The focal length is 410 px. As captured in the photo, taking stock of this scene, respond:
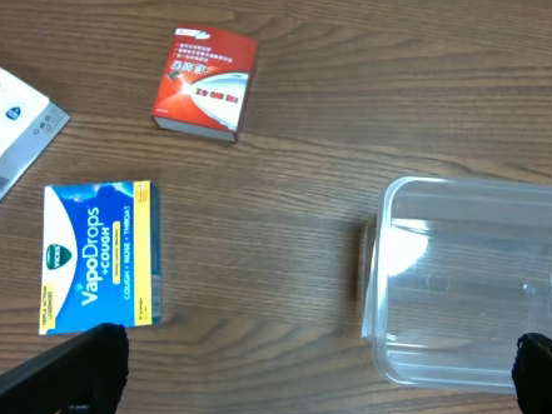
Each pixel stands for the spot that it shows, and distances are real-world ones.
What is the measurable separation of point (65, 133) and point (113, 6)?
13.0 centimetres

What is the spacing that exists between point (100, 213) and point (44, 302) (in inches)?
2.97

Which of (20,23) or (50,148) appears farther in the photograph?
(20,23)

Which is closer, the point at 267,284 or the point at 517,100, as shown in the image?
the point at 267,284

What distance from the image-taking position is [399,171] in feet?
1.187

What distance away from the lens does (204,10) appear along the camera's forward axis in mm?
395

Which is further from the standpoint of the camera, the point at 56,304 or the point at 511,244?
the point at 511,244

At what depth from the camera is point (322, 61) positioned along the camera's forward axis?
1.257 ft

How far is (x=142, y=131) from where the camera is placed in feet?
1.219

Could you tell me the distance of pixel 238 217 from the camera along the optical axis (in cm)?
35.5

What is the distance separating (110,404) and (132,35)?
372 mm

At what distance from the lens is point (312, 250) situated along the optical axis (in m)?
0.349

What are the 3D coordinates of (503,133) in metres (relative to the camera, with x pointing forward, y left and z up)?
(0.367, -0.218, 0.071)

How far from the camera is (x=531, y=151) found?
0.363 m

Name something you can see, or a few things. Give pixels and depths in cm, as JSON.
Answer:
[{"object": "red box", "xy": [205, 80], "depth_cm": 34.4}]

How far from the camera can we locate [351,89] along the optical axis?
1.238ft

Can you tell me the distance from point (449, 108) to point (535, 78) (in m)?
0.099

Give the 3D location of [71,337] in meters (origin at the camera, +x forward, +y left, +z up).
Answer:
(0.337, 0.159, -0.102)
